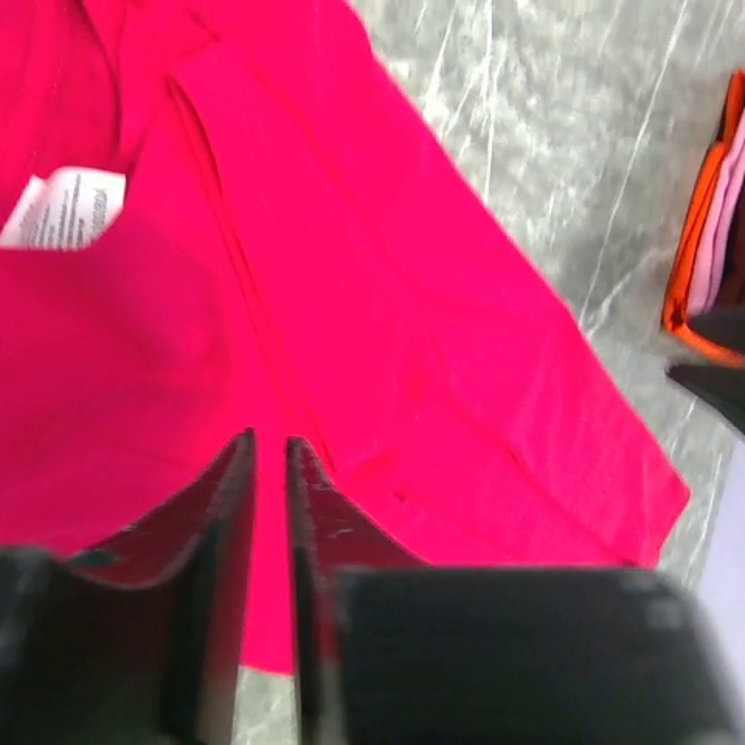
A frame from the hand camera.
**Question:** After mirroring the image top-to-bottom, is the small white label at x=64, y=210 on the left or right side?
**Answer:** left

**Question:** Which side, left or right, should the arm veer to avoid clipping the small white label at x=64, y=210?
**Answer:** right

